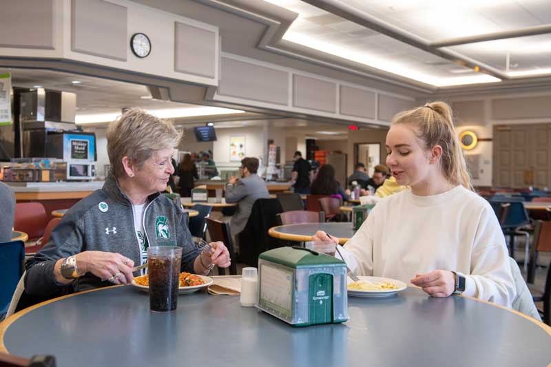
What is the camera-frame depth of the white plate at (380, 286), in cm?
152.3
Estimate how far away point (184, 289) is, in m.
1.58
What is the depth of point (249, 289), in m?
1.42
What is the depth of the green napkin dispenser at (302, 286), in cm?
126.7
